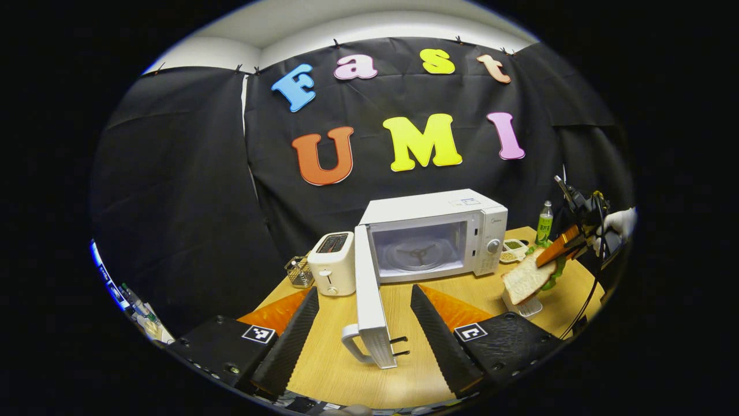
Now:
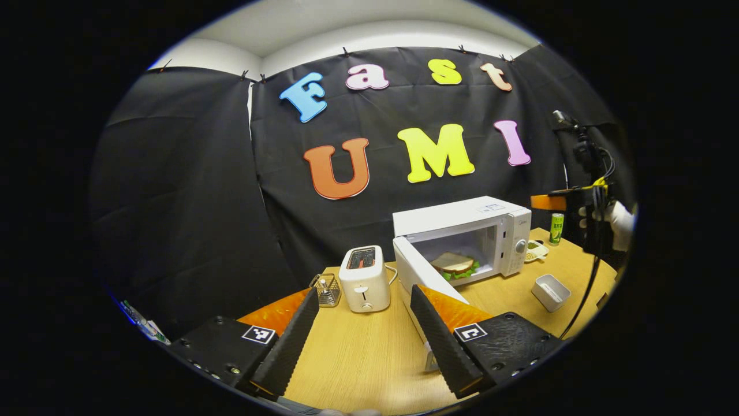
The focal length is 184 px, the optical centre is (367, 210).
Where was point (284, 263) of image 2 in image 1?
[272, 246]
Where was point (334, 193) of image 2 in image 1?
[319, 179]
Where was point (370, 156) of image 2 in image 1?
[355, 144]
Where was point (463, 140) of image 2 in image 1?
[452, 130]
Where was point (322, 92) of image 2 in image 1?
[311, 83]
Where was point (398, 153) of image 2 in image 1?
[383, 142]
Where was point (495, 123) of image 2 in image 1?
[488, 115]
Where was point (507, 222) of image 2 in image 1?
[479, 219]
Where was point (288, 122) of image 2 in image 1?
[279, 111]
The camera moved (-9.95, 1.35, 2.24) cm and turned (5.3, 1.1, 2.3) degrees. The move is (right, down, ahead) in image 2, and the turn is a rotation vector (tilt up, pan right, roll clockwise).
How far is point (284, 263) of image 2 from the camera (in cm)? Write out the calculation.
Same point in image 1: (272, 246)
Lens distortion: too large to triangulate
Depth ≈ 83.0 cm
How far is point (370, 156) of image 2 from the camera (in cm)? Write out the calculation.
Same point in image 1: (355, 144)
Lens distortion: too large to triangulate
Depth ≈ 81.2 cm
